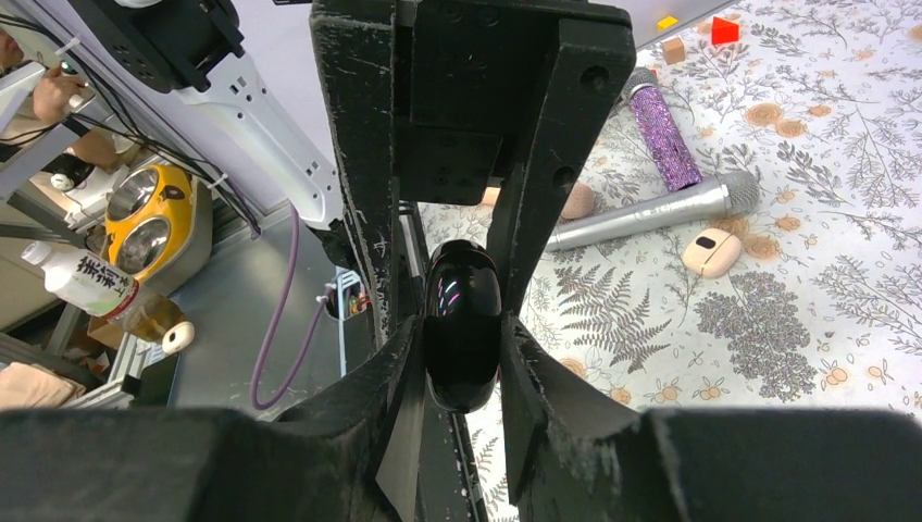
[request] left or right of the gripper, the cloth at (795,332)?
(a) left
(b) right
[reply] b
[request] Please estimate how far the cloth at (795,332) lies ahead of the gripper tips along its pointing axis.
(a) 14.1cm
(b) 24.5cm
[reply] a
